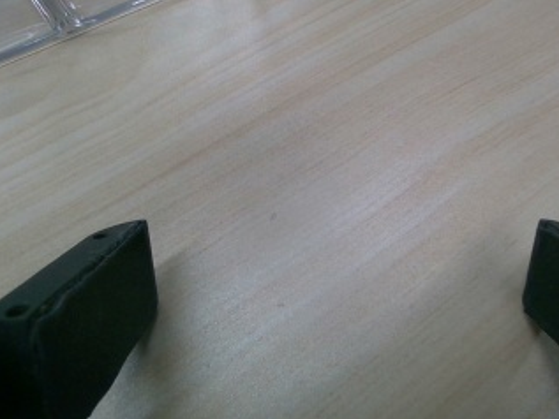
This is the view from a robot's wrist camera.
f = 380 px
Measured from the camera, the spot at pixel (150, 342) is 9.4cm away.
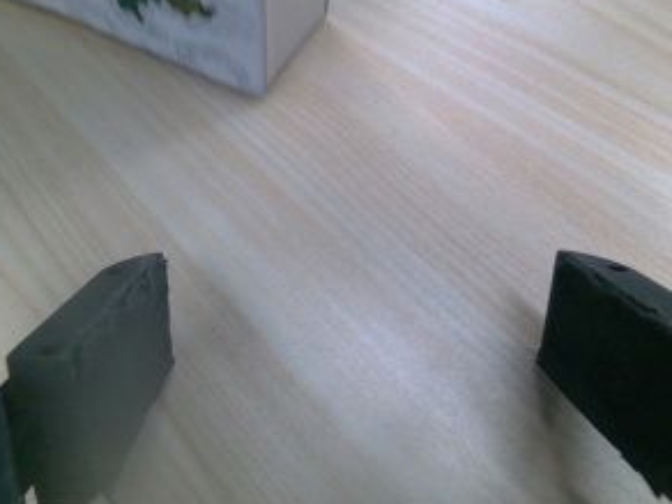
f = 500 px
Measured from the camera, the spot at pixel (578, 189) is 12.6cm away.
